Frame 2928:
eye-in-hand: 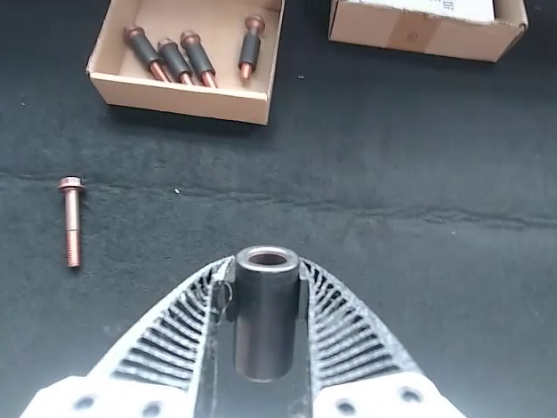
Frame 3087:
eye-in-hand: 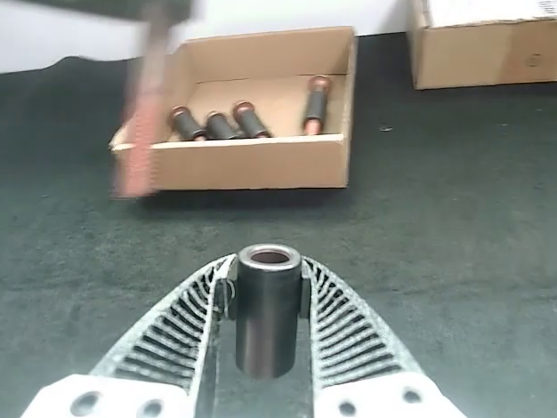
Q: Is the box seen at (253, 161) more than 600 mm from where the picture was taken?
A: No.
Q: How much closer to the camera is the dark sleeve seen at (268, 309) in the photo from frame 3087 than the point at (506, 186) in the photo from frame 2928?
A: 266 mm.
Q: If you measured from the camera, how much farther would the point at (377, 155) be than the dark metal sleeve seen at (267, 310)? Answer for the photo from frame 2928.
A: 269 mm.
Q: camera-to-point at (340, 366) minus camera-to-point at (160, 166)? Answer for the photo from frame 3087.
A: -194 mm.
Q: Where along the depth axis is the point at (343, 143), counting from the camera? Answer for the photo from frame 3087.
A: 245 mm.
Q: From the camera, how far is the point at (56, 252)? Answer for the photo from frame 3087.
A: 299 mm.
